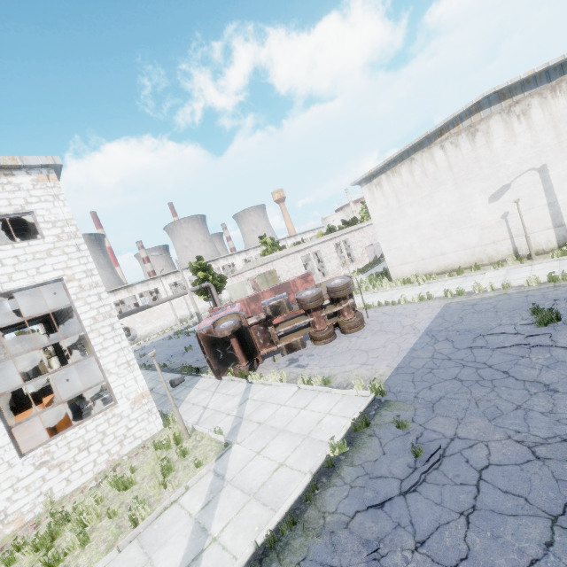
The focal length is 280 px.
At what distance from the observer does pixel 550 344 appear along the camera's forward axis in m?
7.66

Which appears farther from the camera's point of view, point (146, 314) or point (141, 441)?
point (146, 314)

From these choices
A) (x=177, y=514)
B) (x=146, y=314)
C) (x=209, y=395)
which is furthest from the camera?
(x=146, y=314)

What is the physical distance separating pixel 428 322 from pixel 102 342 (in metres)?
13.2

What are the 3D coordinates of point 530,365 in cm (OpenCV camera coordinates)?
(626, 208, 720)

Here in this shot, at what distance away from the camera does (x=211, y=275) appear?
39656 millimetres

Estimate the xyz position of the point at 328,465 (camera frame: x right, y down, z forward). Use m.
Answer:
(1.00, 4.06, 6.32)

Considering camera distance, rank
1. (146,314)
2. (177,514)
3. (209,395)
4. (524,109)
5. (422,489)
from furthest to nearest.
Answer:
(146,314), (524,109), (209,395), (177,514), (422,489)

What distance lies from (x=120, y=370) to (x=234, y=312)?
18.7 ft

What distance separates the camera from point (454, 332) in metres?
10.2

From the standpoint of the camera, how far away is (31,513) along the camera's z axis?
8.73 m

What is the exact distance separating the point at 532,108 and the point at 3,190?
2278cm

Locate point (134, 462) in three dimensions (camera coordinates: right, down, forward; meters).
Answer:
(-5.12, 6.16, 9.73)

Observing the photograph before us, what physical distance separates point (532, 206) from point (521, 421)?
46.7 ft

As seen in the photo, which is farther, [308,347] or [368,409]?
[308,347]

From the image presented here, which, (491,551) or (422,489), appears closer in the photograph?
(491,551)

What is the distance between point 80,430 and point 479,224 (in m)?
21.7

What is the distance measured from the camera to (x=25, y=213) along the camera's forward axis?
32.9 feet

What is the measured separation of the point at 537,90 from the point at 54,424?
1025 inches

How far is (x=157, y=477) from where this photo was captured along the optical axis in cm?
790

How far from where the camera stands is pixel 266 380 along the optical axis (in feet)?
40.4

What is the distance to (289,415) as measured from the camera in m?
9.02

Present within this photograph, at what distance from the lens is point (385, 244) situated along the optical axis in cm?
2097
